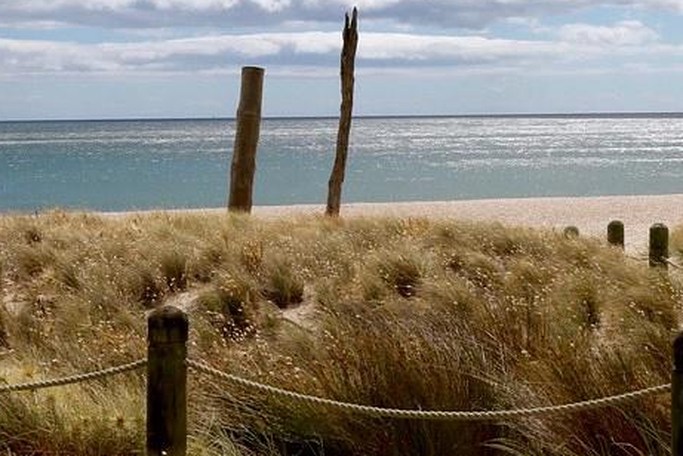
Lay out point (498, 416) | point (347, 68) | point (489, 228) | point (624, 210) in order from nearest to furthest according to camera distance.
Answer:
1. point (498, 416)
2. point (489, 228)
3. point (347, 68)
4. point (624, 210)

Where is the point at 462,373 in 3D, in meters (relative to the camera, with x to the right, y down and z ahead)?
(0.74, 0.88, 7.15)

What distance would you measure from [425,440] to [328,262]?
5526 mm

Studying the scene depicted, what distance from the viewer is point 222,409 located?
7.22 meters

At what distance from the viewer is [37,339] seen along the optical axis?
1016 centimetres

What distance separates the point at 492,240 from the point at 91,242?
4795 mm

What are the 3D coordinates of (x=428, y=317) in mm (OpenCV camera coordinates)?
(635, 649, 8525)

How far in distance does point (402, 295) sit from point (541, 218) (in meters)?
18.2

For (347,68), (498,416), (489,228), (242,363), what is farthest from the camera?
(347,68)

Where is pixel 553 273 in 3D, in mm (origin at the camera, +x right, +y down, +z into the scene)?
(2071, 441, 11446)

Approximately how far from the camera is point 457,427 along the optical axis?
692 centimetres

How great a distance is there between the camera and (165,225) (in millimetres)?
15386

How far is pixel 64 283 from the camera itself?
12215 mm

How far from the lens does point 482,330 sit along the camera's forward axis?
804 cm

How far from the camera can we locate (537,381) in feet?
23.5

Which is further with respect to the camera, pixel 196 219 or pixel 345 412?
pixel 196 219

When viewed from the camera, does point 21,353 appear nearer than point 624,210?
Yes

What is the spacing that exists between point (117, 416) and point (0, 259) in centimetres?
677

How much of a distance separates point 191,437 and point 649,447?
8.55ft

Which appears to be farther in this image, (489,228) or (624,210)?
(624,210)

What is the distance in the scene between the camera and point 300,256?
12464 millimetres

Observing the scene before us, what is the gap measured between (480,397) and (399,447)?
638 millimetres

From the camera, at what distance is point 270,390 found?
6592 millimetres
